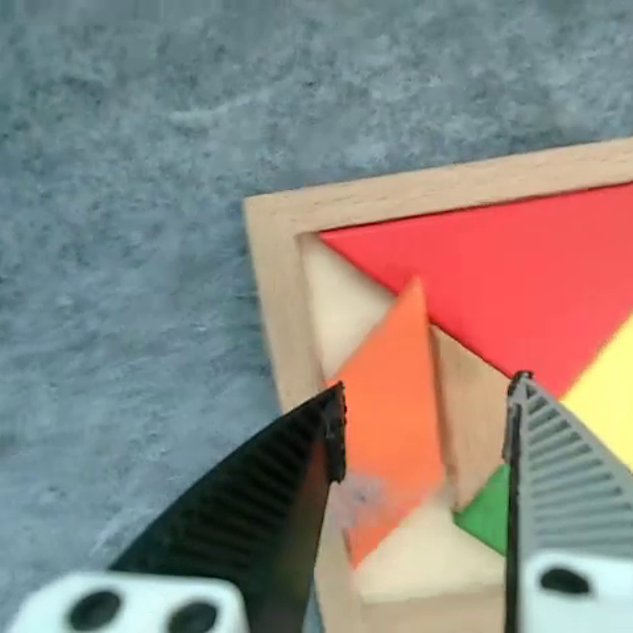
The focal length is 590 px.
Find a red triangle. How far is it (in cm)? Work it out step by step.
Pixel: (533, 280)
Opposite edges: (534, 199), (564, 391)
Size in the image = √((564 - 534)² + (391 - 199)²) = 194 px
Actual size ≈ 4.4 cm
Depth = focal length × actual size / size in the image = 590 × 4.4 / 194 = 13.4 cm
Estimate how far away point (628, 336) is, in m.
0.136
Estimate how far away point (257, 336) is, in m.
0.146
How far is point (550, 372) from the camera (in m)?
0.137
